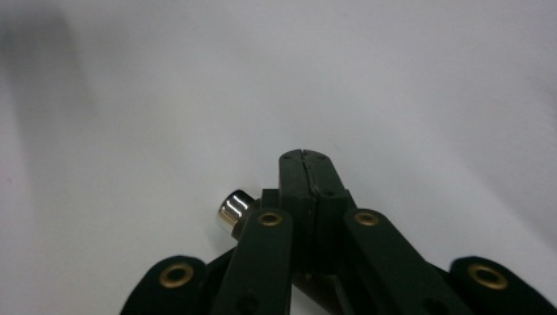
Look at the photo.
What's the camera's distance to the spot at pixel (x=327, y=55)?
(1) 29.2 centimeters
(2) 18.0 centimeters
2
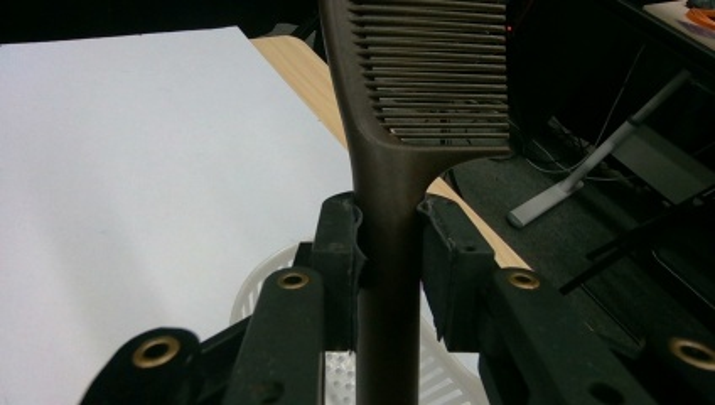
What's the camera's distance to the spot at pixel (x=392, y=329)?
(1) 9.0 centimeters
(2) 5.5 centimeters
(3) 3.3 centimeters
1
